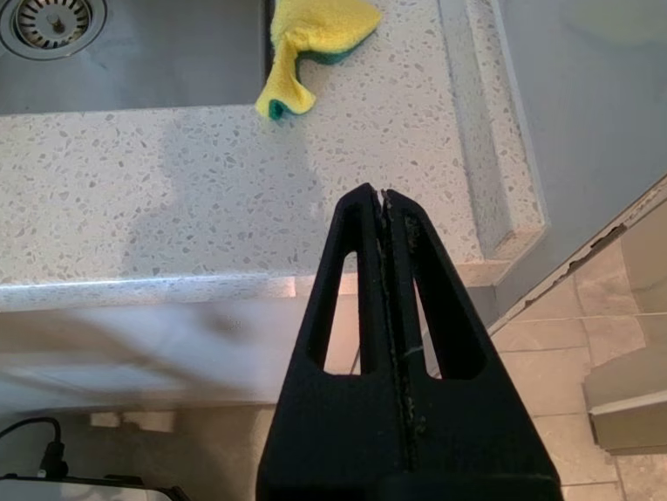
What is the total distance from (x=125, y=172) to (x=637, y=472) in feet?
4.552

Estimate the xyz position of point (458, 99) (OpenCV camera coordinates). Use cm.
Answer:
(7.4, -8.9, 32.9)

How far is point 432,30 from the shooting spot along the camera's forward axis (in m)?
0.355

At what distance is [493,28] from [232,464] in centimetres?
112.2

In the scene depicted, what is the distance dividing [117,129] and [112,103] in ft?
0.857

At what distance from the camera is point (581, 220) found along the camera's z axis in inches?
8.95

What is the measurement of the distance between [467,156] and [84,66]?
44.4cm

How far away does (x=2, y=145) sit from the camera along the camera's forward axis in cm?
32.0

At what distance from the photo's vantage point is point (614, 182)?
0.661 ft

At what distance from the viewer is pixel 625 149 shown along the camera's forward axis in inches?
7.57

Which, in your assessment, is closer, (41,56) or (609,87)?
(609,87)

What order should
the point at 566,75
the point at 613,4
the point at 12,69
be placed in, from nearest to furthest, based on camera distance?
the point at 613,4 → the point at 566,75 → the point at 12,69

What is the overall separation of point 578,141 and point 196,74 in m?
0.443

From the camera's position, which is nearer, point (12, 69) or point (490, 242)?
point (490, 242)

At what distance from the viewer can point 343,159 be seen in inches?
12.66

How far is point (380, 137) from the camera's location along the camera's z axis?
32.7 cm

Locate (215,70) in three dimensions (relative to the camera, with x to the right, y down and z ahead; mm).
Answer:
(-122, -187, 573)

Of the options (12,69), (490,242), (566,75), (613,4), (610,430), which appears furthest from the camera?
(610,430)

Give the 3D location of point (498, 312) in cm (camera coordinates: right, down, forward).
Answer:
(9.8, 3.6, 33.4)

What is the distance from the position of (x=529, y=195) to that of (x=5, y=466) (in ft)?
4.286

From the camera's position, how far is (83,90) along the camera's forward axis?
1.842 ft

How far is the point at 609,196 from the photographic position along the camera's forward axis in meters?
0.205

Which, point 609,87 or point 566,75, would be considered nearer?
point 609,87
